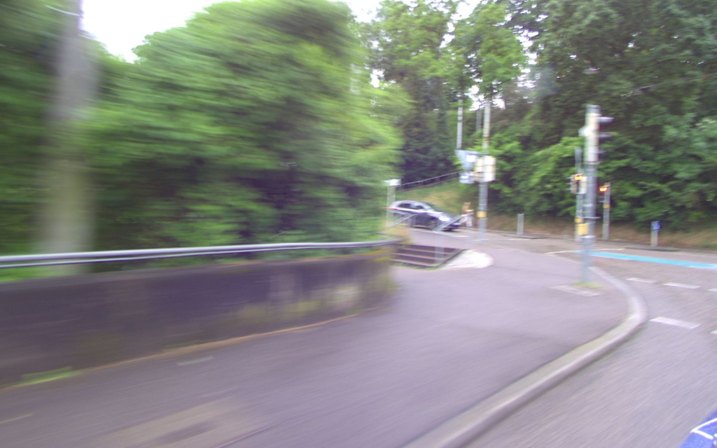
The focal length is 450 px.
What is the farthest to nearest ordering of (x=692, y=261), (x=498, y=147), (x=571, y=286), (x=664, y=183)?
(x=498, y=147) > (x=664, y=183) > (x=692, y=261) > (x=571, y=286)

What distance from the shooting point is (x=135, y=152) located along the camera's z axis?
406cm

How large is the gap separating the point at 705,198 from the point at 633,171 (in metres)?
4.16

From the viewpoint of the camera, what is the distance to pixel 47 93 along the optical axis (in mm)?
4129

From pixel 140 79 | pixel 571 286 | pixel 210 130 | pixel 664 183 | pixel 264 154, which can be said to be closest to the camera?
pixel 140 79

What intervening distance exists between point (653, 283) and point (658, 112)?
21.1 m

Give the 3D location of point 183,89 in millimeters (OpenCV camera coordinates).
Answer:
(-1729, -1277, 4344)

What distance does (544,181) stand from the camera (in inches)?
1163

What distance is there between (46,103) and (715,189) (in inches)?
1175

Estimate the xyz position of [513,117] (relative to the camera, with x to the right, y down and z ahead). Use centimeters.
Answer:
(1174, -778, 3426)

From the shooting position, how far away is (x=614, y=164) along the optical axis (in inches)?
1073

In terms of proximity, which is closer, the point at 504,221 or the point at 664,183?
the point at 664,183

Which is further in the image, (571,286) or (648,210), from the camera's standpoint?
(648,210)

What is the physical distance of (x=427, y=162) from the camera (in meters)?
41.3

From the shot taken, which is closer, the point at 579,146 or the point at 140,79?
the point at 140,79

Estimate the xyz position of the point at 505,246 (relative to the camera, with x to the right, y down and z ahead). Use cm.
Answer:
(496, 71, 1542)

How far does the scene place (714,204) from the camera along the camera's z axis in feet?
88.8

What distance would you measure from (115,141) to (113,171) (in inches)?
12.2

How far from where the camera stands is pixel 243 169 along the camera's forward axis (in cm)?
508

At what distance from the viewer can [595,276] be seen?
930 centimetres

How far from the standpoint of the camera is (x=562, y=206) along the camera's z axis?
99.2ft

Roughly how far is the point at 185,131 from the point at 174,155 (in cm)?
79

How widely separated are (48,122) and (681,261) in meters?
15.5
